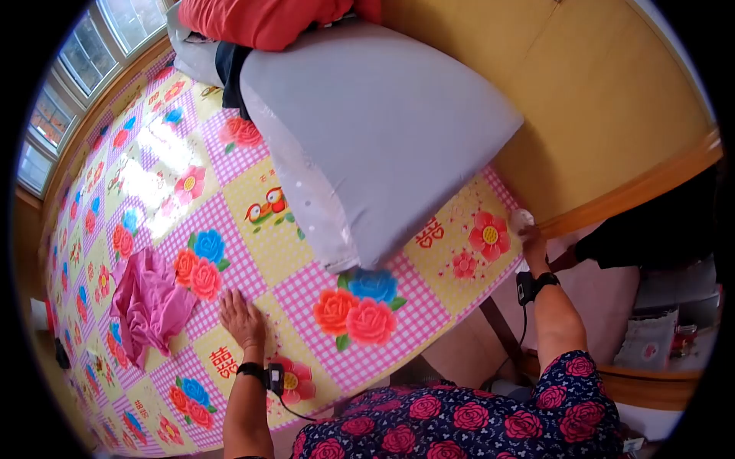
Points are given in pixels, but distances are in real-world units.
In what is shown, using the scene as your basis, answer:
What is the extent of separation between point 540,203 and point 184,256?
973 millimetres

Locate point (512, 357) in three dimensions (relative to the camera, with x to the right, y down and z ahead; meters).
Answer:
(0.937, 0.867, 1.208)

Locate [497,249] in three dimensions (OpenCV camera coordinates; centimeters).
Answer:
(32.7, 5.2, 55.6)

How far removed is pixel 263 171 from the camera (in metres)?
0.559

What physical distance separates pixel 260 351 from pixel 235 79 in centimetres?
67.5

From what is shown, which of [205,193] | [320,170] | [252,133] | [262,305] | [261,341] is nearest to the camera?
[320,170]

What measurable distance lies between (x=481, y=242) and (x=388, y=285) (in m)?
0.262

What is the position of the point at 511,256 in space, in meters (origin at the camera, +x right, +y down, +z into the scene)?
(0.370, 0.073, 0.553)

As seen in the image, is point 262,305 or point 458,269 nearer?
point 262,305

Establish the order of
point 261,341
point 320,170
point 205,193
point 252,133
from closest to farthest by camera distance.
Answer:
point 320,170 < point 261,341 < point 205,193 < point 252,133

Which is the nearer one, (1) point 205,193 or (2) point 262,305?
(2) point 262,305

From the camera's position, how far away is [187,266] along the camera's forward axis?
48.1 cm

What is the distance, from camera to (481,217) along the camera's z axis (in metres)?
0.573

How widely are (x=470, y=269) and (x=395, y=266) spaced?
19.0 centimetres

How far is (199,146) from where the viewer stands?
0.572 metres

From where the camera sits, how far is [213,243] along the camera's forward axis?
504 millimetres

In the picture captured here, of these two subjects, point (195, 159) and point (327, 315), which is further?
point (195, 159)

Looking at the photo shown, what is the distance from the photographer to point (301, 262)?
508 mm

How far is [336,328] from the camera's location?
1.586 ft

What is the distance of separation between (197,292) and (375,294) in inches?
18.07

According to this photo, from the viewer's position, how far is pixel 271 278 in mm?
494

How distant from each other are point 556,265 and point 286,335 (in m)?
1.599

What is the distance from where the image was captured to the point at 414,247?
0.541 meters
